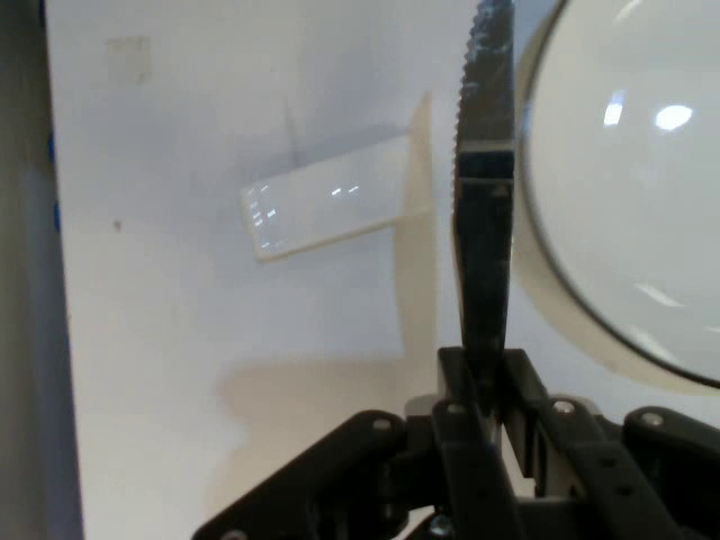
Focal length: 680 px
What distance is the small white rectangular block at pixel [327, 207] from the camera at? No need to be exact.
about 11 inches
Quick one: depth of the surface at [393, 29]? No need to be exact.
about 11 inches
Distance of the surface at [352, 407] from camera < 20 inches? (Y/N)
Y
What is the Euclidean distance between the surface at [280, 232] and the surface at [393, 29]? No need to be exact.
about 4 inches
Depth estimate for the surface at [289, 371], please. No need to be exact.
about 11 inches
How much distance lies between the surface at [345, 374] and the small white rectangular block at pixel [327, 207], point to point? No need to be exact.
about 3 inches
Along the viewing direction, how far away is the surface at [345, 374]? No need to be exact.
about 11 inches
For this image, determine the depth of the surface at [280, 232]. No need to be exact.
about 11 inches
